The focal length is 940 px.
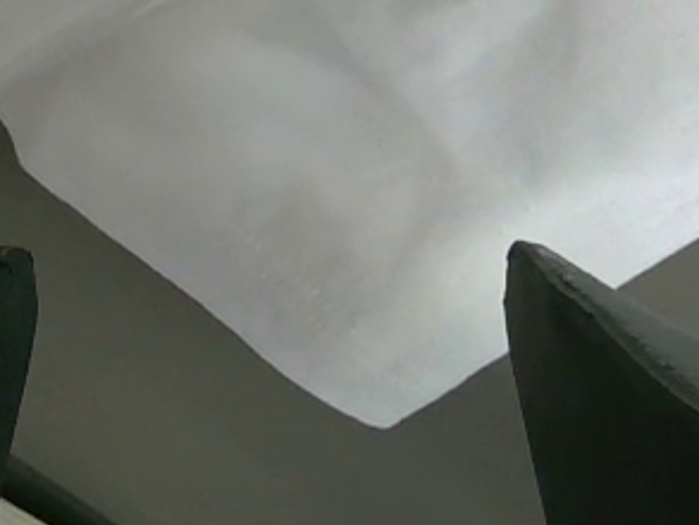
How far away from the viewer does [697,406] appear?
0.088 m

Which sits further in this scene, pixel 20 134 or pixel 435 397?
pixel 435 397

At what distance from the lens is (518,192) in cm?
17.8

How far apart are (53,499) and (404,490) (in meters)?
0.102

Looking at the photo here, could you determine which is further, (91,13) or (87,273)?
(87,273)

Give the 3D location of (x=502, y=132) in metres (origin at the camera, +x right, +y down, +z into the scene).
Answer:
(0.027, -0.024, 0.169)

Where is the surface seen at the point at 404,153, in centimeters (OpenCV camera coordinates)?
(1.0, -2.0, 17.4)

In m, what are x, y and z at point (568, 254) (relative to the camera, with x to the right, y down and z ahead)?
(0.043, -0.002, 0.188)

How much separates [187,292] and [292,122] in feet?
0.167

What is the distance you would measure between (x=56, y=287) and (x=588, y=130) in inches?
4.79

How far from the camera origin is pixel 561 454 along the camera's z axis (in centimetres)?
12.6

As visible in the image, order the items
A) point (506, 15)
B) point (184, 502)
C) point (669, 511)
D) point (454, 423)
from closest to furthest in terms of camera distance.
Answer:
1. point (669, 511)
2. point (506, 15)
3. point (454, 423)
4. point (184, 502)

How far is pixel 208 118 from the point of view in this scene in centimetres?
16.9

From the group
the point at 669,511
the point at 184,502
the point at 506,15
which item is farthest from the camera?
the point at 184,502

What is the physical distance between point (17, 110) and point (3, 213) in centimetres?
3.5

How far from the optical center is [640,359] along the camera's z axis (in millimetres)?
100

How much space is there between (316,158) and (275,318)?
44 mm

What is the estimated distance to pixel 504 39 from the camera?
0.509ft

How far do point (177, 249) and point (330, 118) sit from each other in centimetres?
4.6

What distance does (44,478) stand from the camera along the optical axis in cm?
26.6

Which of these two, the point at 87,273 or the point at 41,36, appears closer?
the point at 41,36

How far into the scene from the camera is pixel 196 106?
0.167 meters

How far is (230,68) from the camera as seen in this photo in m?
0.162
